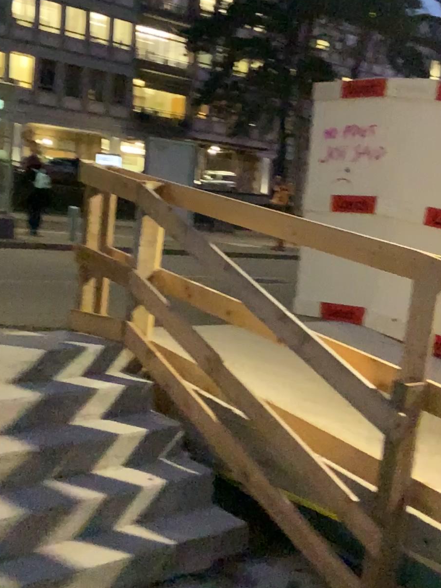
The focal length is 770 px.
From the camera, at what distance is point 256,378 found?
3.85 m

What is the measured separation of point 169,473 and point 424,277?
1.66 metres

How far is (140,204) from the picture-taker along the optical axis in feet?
14.3

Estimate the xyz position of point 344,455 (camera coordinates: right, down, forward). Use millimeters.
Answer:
(576, 750, 3605)

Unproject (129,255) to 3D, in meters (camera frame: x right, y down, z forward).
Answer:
(-0.54, -0.23, 4.63)

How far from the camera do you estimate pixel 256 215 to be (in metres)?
3.82

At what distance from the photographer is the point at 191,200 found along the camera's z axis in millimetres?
4226

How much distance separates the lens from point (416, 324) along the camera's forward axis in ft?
10.3

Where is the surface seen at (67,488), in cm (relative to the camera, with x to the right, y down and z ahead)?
(-69, 88, 357)

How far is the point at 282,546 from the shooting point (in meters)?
3.79

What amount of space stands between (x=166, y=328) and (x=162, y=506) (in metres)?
0.99

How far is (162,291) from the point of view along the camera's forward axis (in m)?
4.34

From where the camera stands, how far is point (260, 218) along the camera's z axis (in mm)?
3771

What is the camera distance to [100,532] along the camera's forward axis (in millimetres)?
3470

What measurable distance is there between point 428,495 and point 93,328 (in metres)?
2.27
